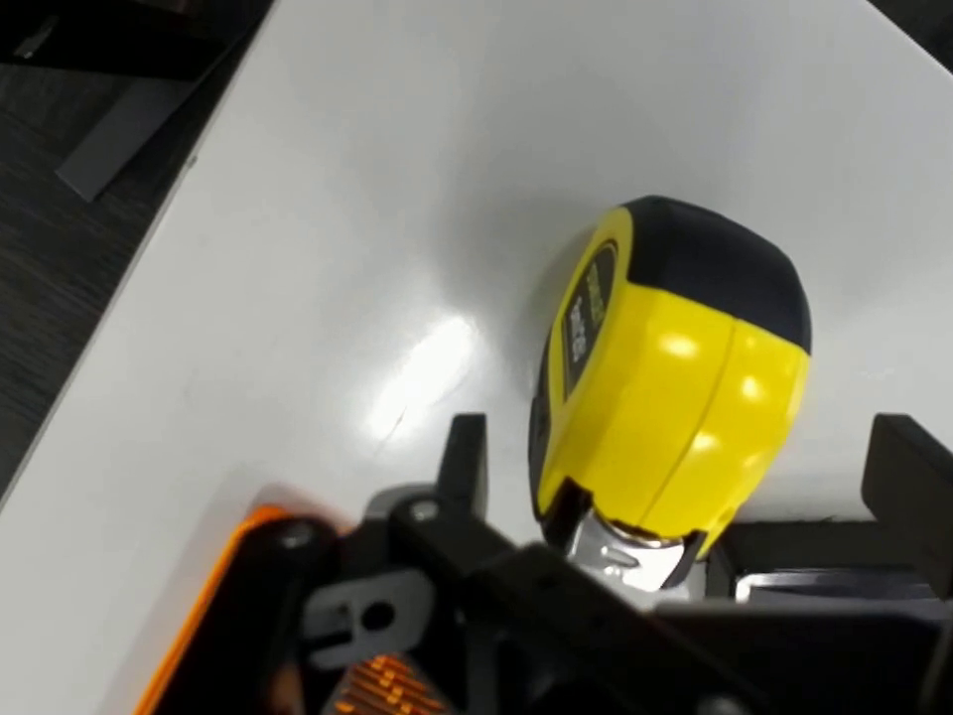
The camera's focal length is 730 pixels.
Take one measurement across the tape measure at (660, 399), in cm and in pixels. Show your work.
Real size ~ 7.3 cm
Edges: (605, 528), (737, 223)
Size in pixels = sqrt((737 - 605)**2 + (528 - 223)**2) = 332 px
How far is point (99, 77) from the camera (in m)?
1.21
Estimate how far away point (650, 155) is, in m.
0.21
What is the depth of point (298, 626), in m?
0.09
